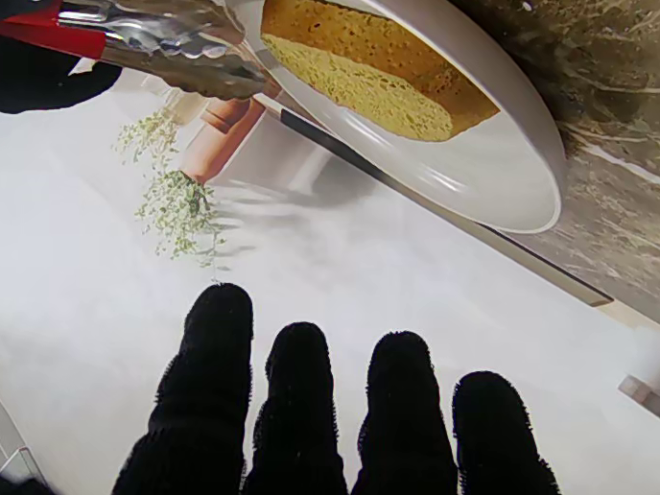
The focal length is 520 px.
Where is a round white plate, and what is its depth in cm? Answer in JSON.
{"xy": [487, 173], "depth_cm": 33.7}
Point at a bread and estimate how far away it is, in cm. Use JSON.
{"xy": [355, 55], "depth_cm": 28.4}
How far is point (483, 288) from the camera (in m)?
0.622
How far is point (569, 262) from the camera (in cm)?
46.8
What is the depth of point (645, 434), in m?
0.519
